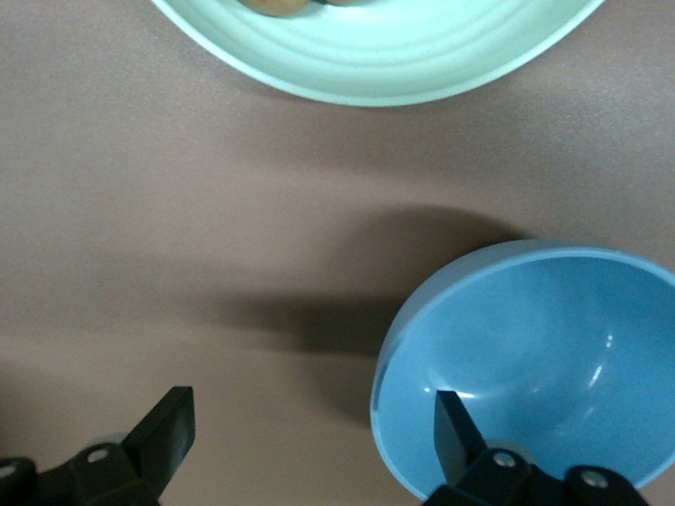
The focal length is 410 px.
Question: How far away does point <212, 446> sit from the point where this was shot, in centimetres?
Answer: Around 24.1 cm.

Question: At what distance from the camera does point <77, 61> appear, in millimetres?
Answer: Around 164 mm.

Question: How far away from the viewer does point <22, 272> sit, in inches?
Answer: Around 7.8 in.

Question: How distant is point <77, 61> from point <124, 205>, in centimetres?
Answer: Around 6.0 cm.

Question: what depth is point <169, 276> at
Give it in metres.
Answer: Around 0.200 m.

